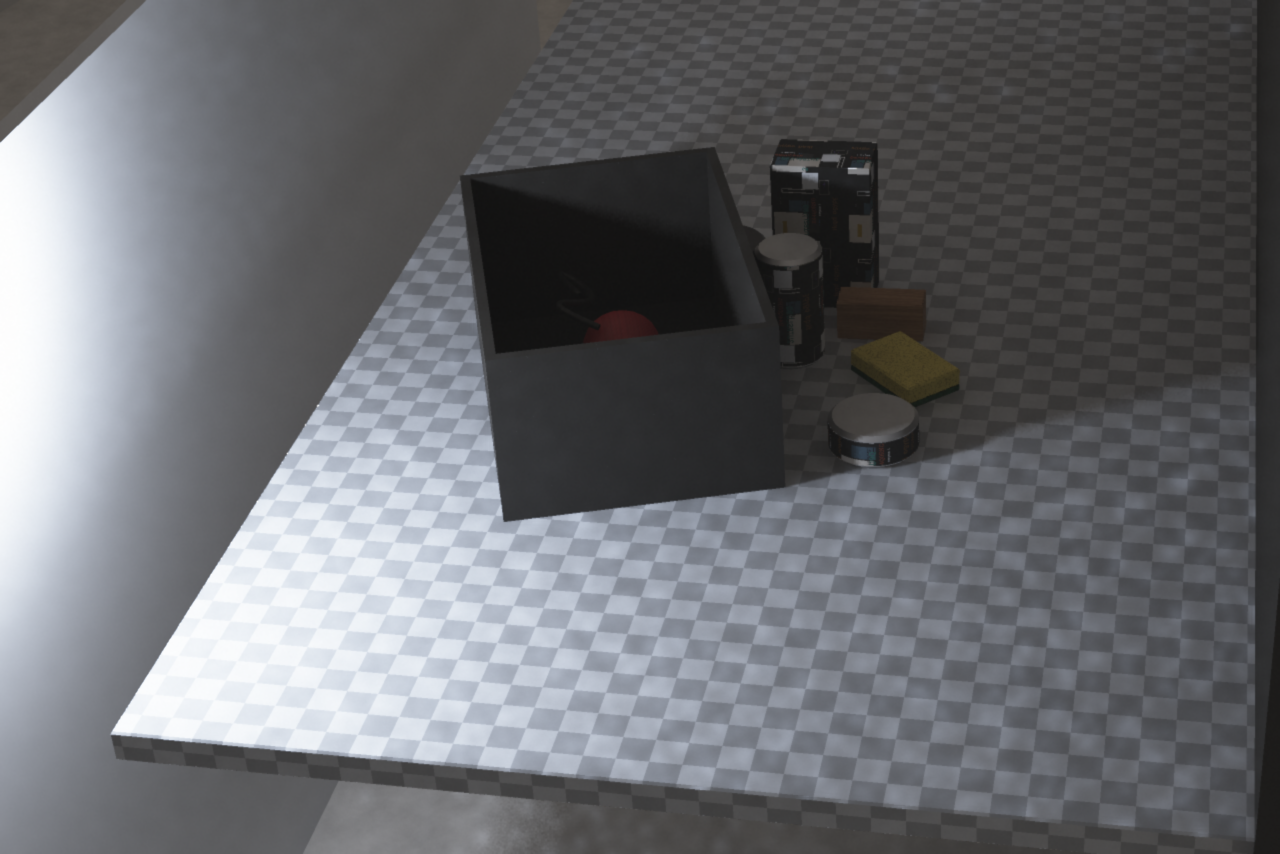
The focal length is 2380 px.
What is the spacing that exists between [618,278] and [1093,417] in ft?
1.712

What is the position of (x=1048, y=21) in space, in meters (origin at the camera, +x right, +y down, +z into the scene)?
(0.527, -0.523, 3.068)

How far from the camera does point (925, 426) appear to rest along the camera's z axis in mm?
2254

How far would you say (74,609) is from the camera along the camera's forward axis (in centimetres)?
217.9

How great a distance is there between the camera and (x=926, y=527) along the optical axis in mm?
2111

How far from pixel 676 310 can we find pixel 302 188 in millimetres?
490

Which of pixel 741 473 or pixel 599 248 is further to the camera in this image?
pixel 599 248

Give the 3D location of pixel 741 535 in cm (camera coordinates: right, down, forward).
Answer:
(9.0, 9.7, 211.9)

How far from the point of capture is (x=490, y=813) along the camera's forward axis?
285.1 cm

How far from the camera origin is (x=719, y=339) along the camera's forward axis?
2.091 meters

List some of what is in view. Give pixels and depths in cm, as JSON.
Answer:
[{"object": "block", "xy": [880, 313], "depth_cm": 238.1}]

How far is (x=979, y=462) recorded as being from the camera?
219.5 cm

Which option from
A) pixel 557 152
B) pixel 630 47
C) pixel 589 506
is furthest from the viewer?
pixel 630 47

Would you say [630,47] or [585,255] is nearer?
[585,255]

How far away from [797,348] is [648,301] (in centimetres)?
21.1

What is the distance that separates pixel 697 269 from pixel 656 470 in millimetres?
381

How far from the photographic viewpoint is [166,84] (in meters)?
2.308

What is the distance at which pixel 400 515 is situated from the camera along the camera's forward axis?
2183 millimetres
